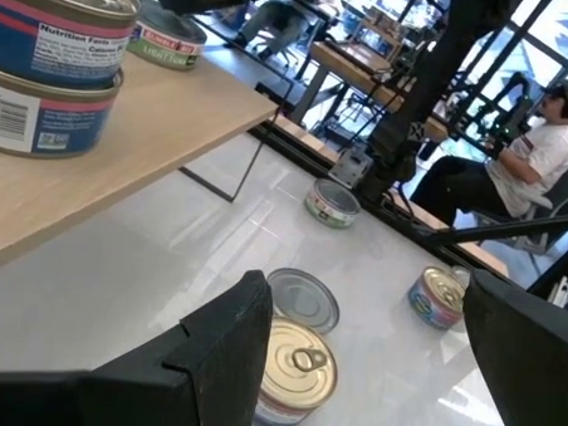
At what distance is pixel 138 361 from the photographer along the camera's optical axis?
0.064 meters

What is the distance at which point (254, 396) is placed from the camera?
0.090m

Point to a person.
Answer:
[534,148]

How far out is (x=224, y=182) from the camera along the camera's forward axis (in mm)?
593

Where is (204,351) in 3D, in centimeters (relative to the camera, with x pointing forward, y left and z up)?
(6.6, 1.3, -2.2)

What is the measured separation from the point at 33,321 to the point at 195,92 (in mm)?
234

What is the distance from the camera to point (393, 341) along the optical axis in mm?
484

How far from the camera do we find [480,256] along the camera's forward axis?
0.771m

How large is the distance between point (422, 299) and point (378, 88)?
1.533 metres

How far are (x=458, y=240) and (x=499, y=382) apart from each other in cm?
67.5

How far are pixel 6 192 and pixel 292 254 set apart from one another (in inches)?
14.32

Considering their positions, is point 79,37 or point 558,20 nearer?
point 79,37

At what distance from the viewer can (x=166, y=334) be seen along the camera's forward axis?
0.239 feet

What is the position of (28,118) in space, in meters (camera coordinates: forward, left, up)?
(0.208, 0.121, 0.045)

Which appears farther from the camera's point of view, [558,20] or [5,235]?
[558,20]

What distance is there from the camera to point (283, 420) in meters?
0.312

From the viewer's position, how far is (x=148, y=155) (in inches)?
10.97

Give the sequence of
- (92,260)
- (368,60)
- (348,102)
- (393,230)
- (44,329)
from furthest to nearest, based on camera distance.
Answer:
(348,102) > (368,60) > (393,230) > (92,260) > (44,329)
